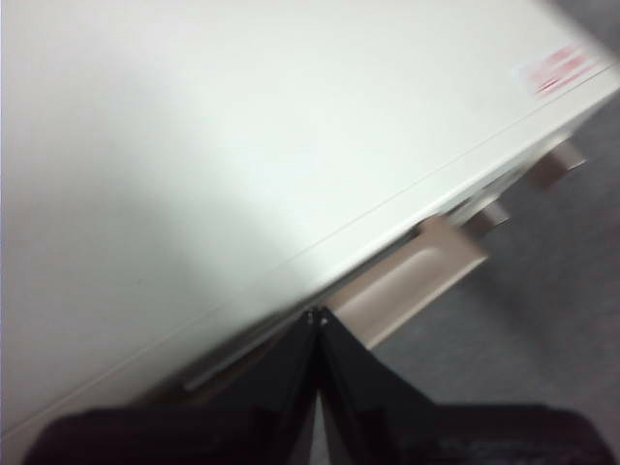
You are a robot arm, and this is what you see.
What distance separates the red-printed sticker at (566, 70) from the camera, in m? about 0.214m
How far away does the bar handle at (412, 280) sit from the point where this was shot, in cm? about 16.6cm
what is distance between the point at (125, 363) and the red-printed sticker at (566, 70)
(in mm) about 228mm
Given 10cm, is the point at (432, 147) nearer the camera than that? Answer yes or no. no
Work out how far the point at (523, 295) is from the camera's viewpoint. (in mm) about 397mm
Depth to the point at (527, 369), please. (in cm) about 36.7cm
